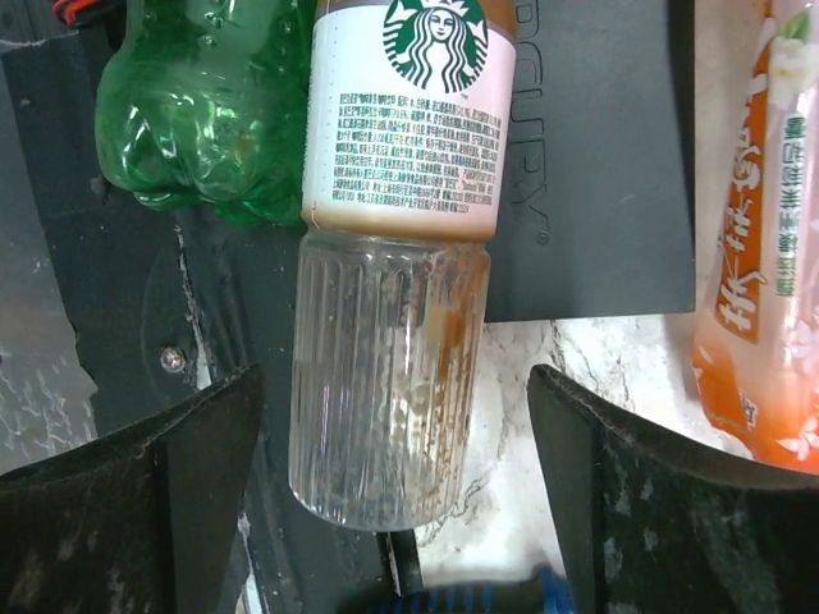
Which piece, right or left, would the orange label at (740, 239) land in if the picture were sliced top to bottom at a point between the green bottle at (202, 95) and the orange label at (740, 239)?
right
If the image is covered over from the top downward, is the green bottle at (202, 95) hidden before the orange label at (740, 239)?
yes
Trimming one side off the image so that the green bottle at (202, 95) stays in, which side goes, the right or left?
right
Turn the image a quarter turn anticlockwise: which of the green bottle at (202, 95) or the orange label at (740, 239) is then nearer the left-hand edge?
the green bottle
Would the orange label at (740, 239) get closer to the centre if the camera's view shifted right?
yes
